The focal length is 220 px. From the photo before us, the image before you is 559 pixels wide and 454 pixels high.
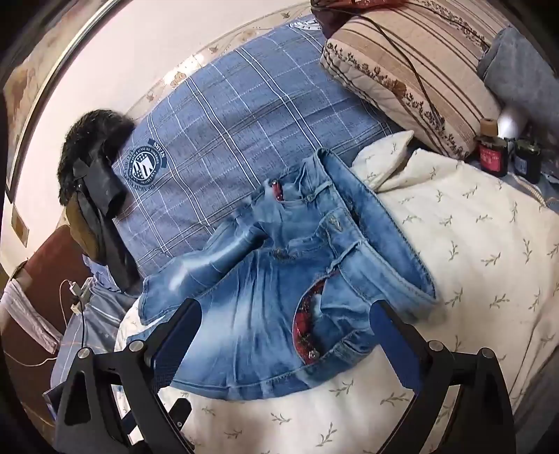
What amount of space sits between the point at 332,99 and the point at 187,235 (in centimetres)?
47.8

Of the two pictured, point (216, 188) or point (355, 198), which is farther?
point (216, 188)

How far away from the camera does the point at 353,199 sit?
291 mm

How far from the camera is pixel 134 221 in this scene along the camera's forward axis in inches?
20.69

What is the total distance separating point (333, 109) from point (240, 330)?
1.481 feet

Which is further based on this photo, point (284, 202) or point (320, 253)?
point (284, 202)

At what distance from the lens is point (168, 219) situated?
1.676ft

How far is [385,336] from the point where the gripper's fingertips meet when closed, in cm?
6.5

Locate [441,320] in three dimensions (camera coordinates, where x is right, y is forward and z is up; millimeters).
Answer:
(150, 153, -78)

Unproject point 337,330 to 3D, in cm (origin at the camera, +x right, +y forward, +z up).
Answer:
(5.1, 18.4, -8.7)

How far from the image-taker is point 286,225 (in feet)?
1.173

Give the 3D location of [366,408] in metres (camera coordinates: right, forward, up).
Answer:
(0.077, 0.141, -0.156)

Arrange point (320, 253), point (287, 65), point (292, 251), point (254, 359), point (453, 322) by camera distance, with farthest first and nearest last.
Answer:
1. point (287, 65)
2. point (292, 251)
3. point (320, 253)
4. point (254, 359)
5. point (453, 322)

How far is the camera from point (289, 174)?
1.401 ft

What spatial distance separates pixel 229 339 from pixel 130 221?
0.495 meters

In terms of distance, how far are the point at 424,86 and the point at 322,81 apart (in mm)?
249

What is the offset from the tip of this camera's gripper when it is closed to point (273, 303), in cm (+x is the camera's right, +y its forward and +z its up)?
(-1.4, 14.3, -4.9)

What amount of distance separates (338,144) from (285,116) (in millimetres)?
129

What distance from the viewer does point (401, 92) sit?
0.713ft

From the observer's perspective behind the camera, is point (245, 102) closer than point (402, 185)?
No

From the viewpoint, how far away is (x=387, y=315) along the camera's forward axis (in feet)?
0.292

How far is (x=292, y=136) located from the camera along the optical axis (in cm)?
42.3

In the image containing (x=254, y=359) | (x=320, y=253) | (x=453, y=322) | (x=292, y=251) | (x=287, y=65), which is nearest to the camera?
(x=453, y=322)

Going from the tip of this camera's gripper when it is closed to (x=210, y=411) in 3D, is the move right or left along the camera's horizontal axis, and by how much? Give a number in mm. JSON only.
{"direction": "left", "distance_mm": 103}

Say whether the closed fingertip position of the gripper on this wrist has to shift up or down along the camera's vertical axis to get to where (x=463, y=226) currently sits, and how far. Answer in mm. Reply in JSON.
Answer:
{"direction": "up", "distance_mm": 50}

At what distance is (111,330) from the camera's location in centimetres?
50.0

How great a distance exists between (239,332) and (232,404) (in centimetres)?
10.5
